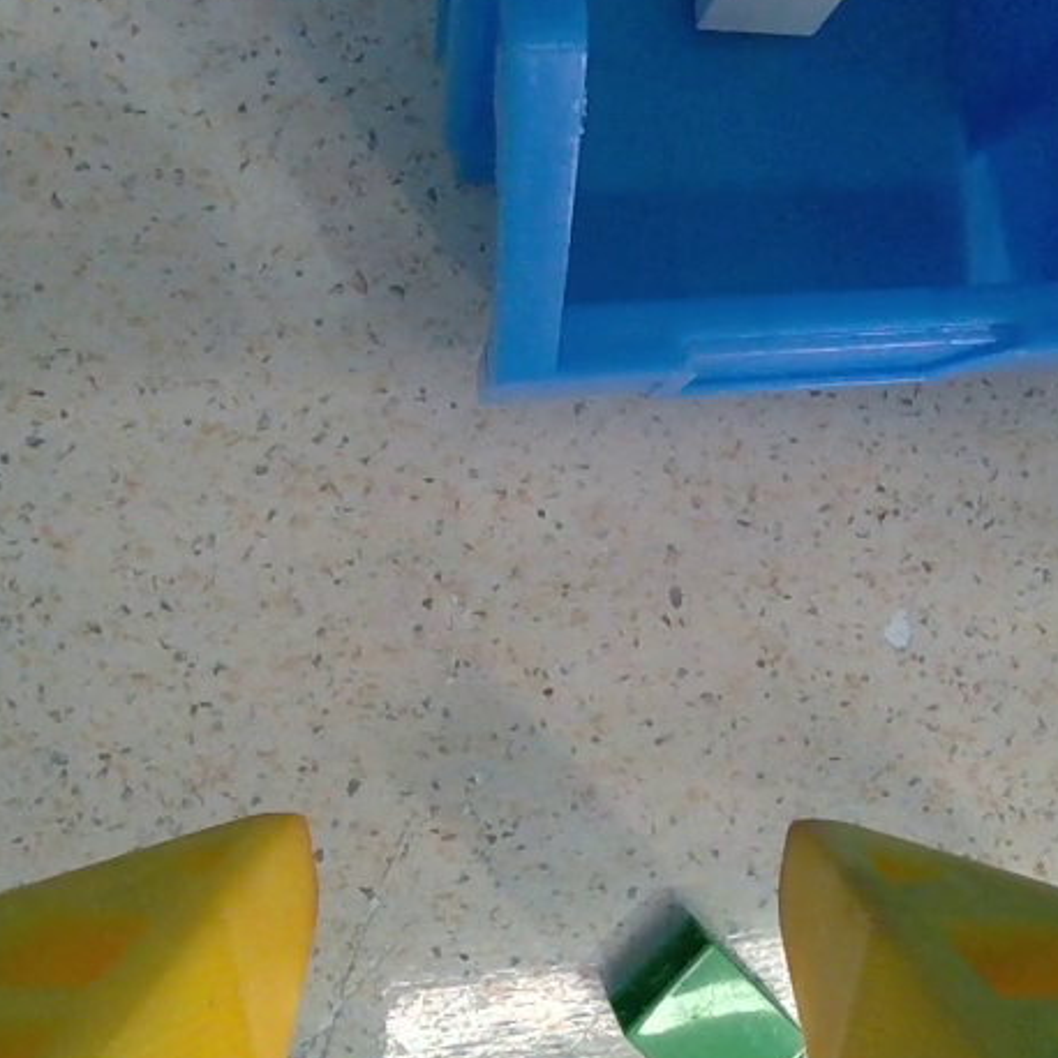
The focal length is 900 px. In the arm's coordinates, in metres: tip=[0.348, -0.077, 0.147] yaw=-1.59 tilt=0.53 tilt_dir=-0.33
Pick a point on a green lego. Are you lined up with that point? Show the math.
Green lego: pixel (703, 1012)
Where the gripper would land: (455, 689)
Error right in the picture ≈ 0.060 m
Error up in the picture ≈ -0.080 m
Picture right, in the arm's axes = (cos(yaw), sin(yaw)) = (cos(-1.59), sin(-1.59)) = (-0.019, -1.000)
Picture up, in the arm's axes = (-sin(yaw), cos(yaw)) = (1.000, -0.019)
Move = error right × picture right + error up × picture up = 0.060 × (-0.019, -1.000) + (-0.080) × (1.000, -0.019) = (-0.081, -0.058) m
Target = tip + move = (0.348, -0.077) + (-0.081, -0.058) = (0.267, -0.135) m
Length of the move = √((-0.081)² + (-0.058)²) = 0.100 m
Lined up (within 0.02 m)? 0.100 ≥ 0.02, so no
